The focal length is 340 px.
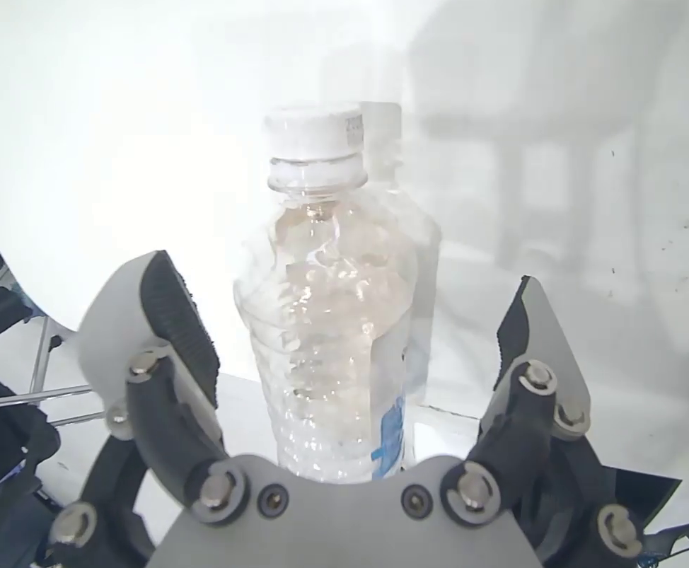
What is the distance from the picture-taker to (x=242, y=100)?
0.432ft

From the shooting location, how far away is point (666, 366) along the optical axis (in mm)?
139

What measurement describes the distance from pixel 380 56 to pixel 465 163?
0.047 meters

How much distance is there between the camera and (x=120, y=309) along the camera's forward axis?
0.089 metres

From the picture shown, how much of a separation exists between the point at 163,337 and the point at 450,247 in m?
0.109

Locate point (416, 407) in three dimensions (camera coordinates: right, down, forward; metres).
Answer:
(0.043, 0.074, 0.205)

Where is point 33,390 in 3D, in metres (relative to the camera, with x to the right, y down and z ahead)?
(-1.245, 0.428, 1.323)

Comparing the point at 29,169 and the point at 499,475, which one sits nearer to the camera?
the point at 499,475

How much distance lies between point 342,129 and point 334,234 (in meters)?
0.033

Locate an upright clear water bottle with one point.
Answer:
(325, 309)

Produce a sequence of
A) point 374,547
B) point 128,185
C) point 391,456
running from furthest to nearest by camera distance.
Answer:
point 128,185, point 391,456, point 374,547

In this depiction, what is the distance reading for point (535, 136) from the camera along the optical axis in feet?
0.353

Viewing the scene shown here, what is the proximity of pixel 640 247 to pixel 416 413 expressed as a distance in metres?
0.145

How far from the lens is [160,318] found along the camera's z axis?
94 mm

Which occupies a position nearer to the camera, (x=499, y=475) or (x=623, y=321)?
(x=499, y=475)

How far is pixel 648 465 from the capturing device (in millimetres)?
175

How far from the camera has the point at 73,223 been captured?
0.210 meters

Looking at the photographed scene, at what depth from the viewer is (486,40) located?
9.7 centimetres
